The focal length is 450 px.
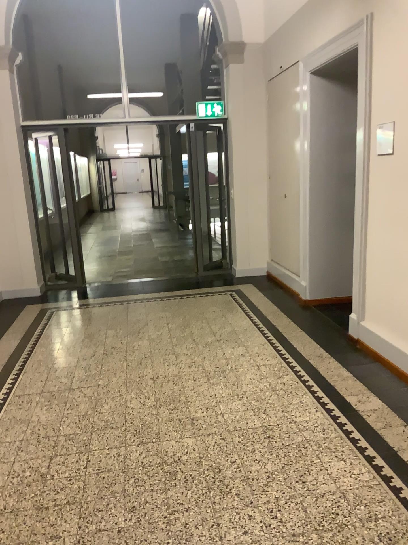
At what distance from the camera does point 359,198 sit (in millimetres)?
3443

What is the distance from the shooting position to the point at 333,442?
246 centimetres

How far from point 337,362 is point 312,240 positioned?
1642 millimetres

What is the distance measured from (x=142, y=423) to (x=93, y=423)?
1.00 feet

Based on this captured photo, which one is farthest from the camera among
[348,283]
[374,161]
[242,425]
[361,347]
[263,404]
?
[348,283]

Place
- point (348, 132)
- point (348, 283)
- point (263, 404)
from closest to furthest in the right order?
point (263, 404), point (348, 132), point (348, 283)

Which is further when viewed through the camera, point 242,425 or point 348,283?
point 348,283

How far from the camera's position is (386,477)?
217 cm

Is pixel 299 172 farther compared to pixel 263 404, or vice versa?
pixel 299 172

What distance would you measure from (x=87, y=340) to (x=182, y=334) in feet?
2.88

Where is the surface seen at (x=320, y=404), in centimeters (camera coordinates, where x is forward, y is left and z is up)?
(285, -74, -87)

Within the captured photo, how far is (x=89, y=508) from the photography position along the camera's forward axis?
6.80ft

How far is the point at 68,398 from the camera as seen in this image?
10.2ft

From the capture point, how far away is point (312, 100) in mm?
4414

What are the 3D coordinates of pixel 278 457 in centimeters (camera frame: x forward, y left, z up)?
(236, -39, -100)

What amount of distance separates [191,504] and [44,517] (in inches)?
26.1

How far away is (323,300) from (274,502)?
10.0 ft

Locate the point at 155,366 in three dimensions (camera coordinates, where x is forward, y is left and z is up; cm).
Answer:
(355, 38, -78)

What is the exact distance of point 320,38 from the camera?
403 cm

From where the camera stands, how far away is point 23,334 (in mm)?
4363

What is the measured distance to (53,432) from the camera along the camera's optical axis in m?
2.70

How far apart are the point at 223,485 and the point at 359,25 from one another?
10.7ft
